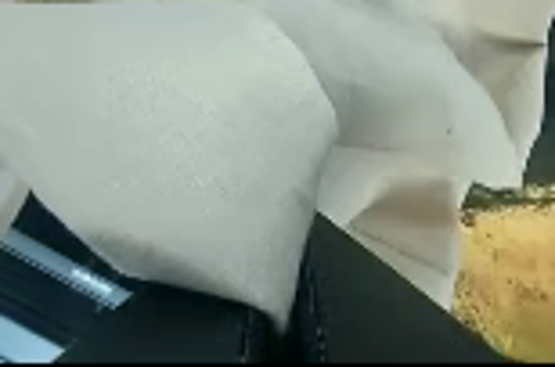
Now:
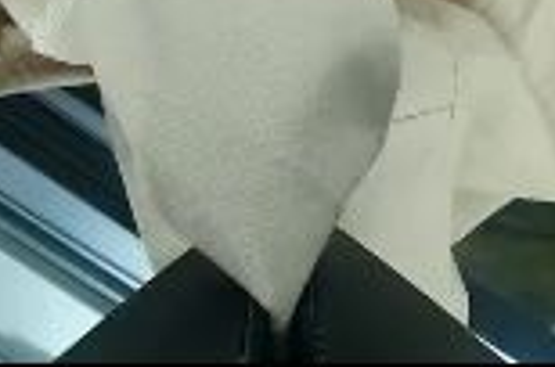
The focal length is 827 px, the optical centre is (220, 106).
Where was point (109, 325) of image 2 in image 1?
on the gripper
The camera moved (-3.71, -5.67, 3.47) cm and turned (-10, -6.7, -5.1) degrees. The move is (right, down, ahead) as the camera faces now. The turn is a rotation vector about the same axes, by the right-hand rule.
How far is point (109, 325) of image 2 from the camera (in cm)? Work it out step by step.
Same point in image 1: it moves with the camera, so can't triangulate
Depth ≈ 11.5 cm
